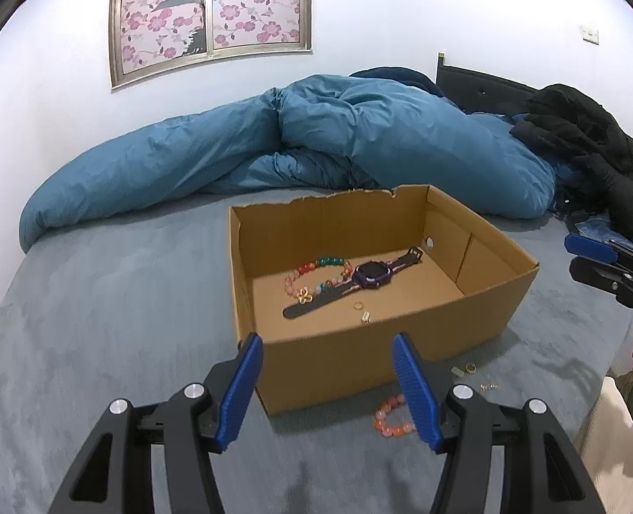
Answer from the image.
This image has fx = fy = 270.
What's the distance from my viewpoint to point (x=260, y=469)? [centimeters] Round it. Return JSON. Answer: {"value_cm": 17}
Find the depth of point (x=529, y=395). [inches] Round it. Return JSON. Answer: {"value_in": 8}
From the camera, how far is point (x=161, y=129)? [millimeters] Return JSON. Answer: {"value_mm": 540}
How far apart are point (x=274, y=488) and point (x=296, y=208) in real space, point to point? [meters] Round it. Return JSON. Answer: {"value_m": 0.31}
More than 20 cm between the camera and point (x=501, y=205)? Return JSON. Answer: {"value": true}
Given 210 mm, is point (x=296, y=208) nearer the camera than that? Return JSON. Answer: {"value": false}
